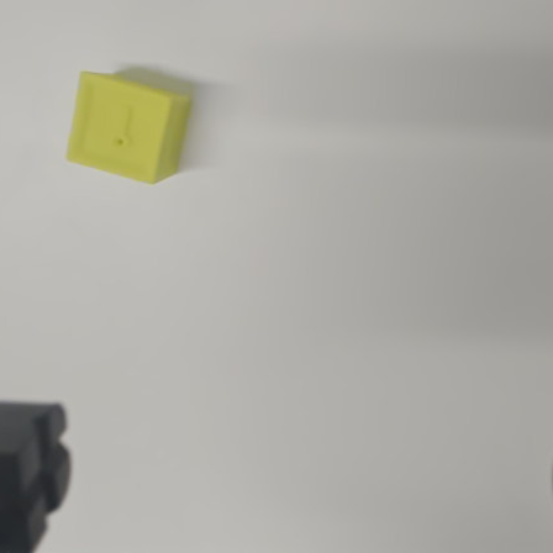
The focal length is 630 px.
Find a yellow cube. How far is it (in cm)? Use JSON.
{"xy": [125, 127], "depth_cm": 37.9}
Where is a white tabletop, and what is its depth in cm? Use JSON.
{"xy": [407, 269], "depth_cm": 44.9}
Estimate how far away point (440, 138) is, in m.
0.427
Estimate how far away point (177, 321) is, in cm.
45.9
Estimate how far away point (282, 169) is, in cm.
43.3
